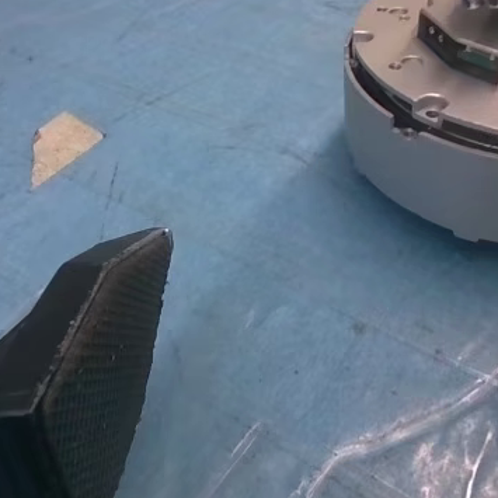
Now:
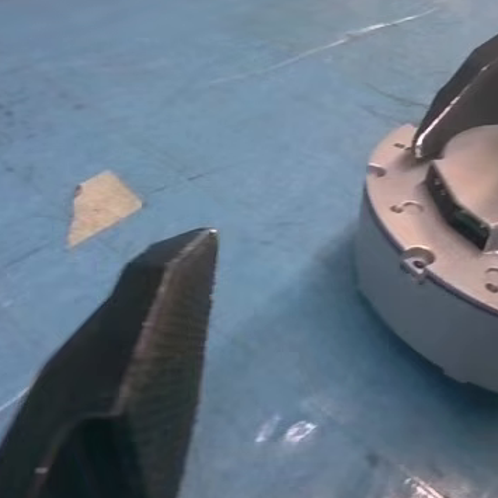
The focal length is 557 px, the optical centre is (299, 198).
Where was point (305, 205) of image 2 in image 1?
[269, 106]
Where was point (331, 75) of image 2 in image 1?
out of view
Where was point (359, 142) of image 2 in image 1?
[324, 37]
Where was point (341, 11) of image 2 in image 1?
out of view
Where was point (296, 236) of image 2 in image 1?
[263, 136]
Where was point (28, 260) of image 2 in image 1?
out of view
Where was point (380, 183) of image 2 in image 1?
moved
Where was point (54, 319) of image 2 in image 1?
[24, 255]
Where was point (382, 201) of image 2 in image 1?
moved
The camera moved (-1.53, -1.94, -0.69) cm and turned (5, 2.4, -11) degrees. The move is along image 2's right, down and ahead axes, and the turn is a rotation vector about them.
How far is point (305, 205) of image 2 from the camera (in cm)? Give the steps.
Match in image 1: (269, 106)
Lens distortion: small
Without the rotation = (269, 106) rotated by (-5, -2.4, 11) degrees = (259, 149)
Parallax in y = 149 − 205 = -56 px
Pixels from centre = 149 − 198 = -49 px
Depth = (focal length × move down − pixels from centre × move ahead) / parallax = (557 × (-1.94) − (-49) × (-0.69)) / (-56) = (-1080.58 − 33.81) / (-56) = -1114.39 / (-56) = 19.9 cm
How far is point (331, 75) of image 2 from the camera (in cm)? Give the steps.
Match in image 1: out of view, so can't triangulate
Estimated depth ≈ 27.7 cm
